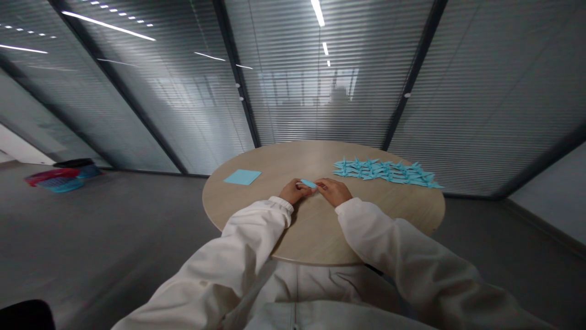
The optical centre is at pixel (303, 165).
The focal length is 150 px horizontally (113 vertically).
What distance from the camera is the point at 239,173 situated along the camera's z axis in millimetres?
583

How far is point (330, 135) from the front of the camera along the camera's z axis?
1.224 m

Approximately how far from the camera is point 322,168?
0.602 meters

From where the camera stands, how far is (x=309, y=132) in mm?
1197

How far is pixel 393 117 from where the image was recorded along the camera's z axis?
1010mm

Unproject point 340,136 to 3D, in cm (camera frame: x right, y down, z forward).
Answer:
(31.8, -33.0, 124.3)

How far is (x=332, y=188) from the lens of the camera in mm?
359

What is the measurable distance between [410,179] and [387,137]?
716mm

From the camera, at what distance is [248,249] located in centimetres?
25.7

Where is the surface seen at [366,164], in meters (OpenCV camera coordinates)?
(0.269, -0.009, 0.627)

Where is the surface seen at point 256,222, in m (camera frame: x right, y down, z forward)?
(-0.094, 0.153, 0.295)

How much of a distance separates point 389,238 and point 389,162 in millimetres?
467

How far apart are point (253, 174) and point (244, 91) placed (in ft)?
3.038

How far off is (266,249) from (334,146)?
2.169 ft

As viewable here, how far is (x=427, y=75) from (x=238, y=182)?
1231mm

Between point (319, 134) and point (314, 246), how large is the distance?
1.065 metres

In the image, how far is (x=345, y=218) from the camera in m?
0.321

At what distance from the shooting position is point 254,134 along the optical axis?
1.275 metres
